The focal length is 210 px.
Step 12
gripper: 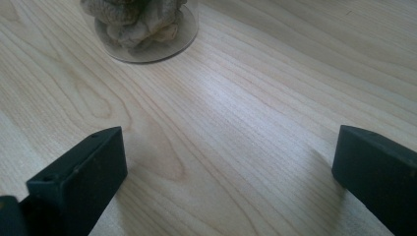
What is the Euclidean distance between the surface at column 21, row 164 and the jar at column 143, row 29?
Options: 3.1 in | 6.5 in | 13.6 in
3.1 in
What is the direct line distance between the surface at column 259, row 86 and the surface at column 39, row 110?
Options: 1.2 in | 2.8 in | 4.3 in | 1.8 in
4.3 in
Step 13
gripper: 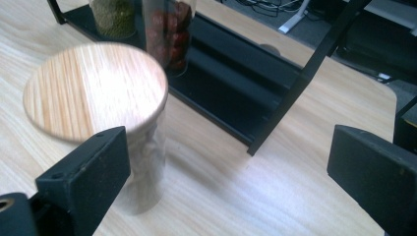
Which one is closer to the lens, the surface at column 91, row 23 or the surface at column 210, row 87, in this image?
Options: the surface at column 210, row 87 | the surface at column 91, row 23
the surface at column 210, row 87
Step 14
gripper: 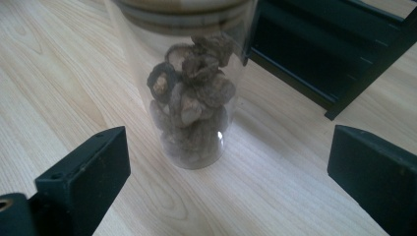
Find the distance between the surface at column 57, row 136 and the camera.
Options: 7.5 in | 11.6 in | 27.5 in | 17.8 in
7.5 in
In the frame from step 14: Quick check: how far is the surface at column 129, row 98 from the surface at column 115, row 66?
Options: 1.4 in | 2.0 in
2.0 in
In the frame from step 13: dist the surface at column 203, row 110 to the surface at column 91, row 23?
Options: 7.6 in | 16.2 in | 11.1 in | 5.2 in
11.1 in
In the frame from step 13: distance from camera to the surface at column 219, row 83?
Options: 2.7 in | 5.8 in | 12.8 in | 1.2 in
12.8 in
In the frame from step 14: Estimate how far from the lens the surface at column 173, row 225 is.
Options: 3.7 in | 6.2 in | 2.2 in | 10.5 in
6.2 in
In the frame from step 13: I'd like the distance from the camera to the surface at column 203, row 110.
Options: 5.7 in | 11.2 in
11.2 in
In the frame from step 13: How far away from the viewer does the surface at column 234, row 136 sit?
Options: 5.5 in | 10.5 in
10.5 in
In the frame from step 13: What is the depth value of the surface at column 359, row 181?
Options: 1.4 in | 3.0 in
3.0 in
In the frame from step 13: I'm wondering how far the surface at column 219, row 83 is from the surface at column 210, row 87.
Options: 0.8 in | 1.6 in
0.8 in
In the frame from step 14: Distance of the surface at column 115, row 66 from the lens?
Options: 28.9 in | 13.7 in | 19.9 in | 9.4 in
9.4 in
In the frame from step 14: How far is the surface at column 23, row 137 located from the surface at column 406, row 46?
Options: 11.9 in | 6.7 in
11.9 in
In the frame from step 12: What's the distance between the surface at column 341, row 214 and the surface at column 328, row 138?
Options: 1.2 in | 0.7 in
1.2 in
